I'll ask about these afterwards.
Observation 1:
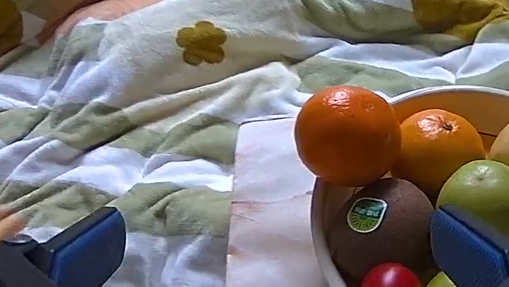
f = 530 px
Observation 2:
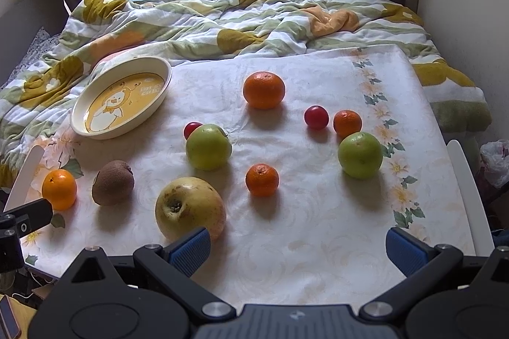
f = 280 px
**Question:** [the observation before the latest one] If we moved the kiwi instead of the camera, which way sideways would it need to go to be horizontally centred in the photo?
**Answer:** Left

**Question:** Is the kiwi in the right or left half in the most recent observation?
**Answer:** Left

